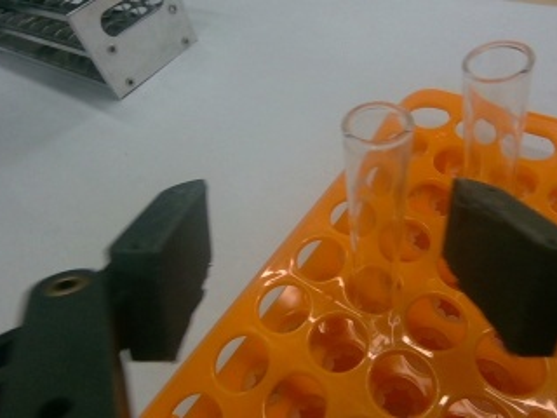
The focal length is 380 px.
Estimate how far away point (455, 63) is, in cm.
27.7
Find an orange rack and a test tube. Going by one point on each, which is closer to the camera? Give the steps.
Orange rack: at (300, 357), depth ≈ 12.0 cm
Test tube: at (500, 63), depth ≈ 9.1 cm
Compare the depths: 9.1 < 12.0
Closer: test tube
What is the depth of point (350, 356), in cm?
12.0
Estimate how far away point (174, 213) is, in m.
0.08
